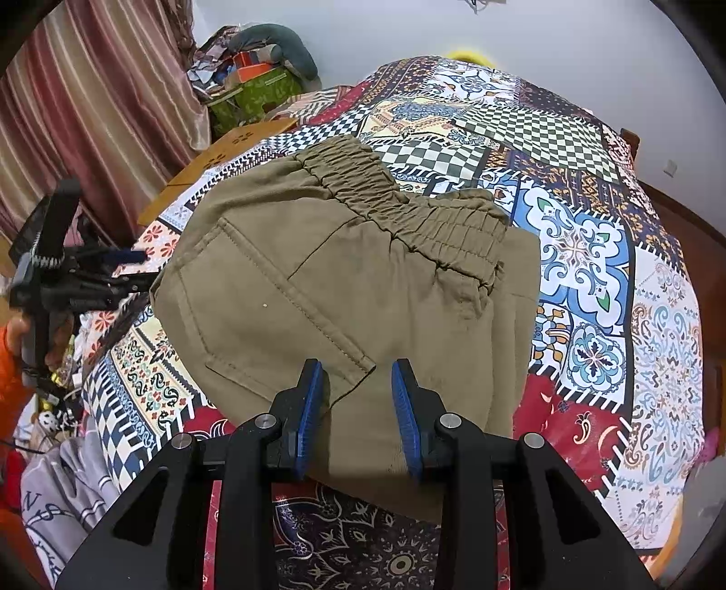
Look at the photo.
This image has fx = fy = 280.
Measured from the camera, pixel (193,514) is 5 cm away.
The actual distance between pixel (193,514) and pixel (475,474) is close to 7 cm.
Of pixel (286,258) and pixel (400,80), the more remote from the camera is pixel (400,80).
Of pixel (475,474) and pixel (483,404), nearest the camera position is pixel (475,474).
